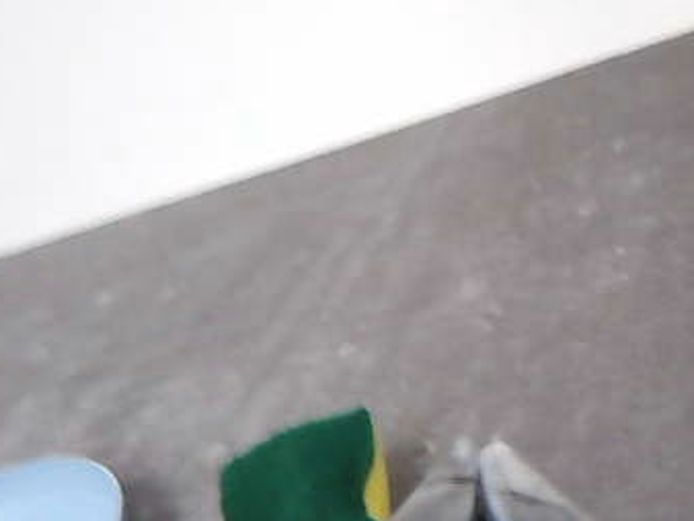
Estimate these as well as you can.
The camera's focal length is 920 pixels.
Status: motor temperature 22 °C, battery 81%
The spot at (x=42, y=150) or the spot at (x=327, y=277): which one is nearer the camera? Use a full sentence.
From the camera's viewpoint, the closer of the spot at (x=42, y=150) and the spot at (x=327, y=277) is the spot at (x=327, y=277).
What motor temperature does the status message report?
22 °C
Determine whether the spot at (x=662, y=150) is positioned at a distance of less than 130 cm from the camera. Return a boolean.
true
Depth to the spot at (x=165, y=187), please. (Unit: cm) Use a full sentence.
Relative to the camera, the spot at (x=165, y=187) sits at a depth of 93.9 cm.
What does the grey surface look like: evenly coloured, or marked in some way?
The grey surface is mottled, with faint pale streaks and specks.
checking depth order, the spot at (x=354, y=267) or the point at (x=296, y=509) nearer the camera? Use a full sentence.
Measured from the camera, the closer of the spot at (x=354, y=267) and the point at (x=296, y=509) is the point at (x=296, y=509).
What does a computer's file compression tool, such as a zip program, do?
It packs files into a form that usually takes up less storage space.
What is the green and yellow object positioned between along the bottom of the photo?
It is between the light blue rounded object on the left and the gripper's tips on the right.
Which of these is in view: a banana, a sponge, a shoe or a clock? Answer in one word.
Sponge
